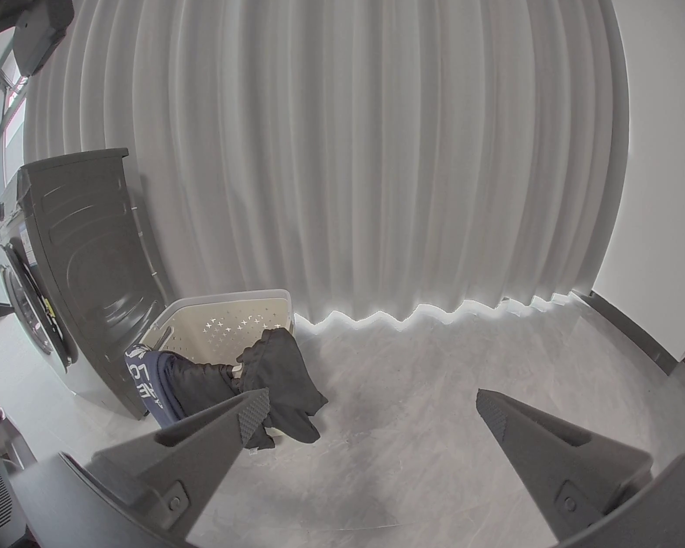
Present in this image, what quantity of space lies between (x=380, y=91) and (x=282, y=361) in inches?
32.27

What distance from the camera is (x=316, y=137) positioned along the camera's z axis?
0.70 metres

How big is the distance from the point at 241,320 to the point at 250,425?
62.8 cm

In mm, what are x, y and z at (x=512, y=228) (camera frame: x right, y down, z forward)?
(715, -200, 801)

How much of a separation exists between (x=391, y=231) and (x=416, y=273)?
0.20 metres

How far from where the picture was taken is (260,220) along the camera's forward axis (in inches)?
31.70

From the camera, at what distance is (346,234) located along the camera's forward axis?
863 millimetres

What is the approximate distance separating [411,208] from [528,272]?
28.36 inches

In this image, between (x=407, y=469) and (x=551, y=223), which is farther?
(x=551, y=223)

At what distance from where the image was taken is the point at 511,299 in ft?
3.35

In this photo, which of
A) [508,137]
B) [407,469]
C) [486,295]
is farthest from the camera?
[486,295]

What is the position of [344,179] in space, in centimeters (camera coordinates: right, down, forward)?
(0.4, -33.4, 77.3)

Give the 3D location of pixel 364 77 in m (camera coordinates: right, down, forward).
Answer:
(0.054, -0.628, 0.586)

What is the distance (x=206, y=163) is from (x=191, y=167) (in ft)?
0.20

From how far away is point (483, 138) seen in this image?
0.64 m

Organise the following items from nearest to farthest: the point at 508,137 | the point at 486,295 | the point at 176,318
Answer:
the point at 176,318 < the point at 508,137 < the point at 486,295

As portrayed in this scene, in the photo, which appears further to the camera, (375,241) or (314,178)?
(375,241)

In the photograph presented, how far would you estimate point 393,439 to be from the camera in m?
0.54

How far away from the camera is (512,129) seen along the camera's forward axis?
653 millimetres

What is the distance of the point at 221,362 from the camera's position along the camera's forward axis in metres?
0.72

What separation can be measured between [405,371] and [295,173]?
2.573 feet

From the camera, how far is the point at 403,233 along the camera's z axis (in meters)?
0.83

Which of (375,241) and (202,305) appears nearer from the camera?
(202,305)
